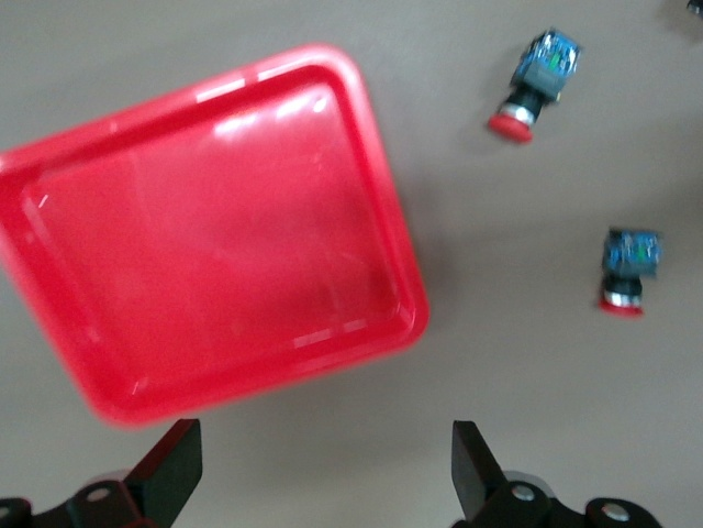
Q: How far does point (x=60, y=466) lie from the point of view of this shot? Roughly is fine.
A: 45 cm
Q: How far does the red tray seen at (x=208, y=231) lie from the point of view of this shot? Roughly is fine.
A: 38 cm
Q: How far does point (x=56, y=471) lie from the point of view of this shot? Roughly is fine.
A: 45 cm
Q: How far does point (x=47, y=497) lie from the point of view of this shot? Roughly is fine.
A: 46 cm
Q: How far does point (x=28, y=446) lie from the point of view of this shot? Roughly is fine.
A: 44 cm
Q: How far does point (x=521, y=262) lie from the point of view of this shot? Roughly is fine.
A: 40 cm
